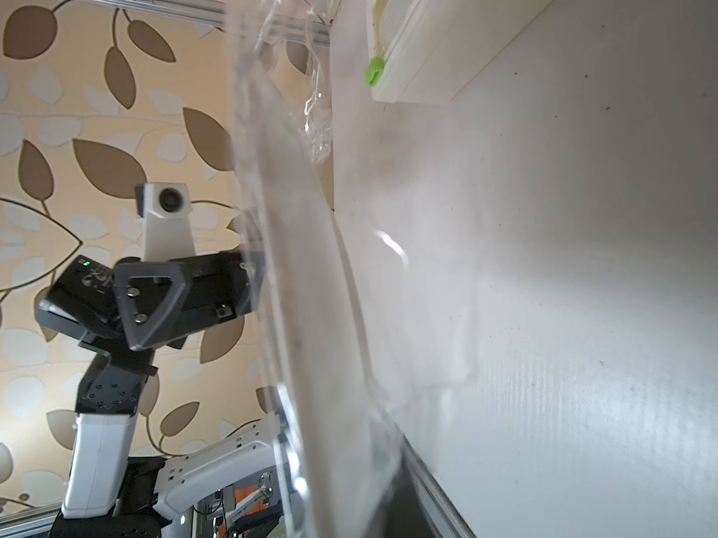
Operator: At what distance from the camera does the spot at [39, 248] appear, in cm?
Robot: That's 62.8 centimeters.
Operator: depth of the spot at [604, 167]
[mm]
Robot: About 156 millimeters.
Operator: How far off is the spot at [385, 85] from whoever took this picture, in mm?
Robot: The camera is 241 millimeters from the spot at [385, 85].
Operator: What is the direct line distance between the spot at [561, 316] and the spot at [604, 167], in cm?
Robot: I'd say 8.0 centimeters.
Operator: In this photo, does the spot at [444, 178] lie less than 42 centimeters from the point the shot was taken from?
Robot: Yes
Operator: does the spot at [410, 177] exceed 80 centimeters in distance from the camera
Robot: No
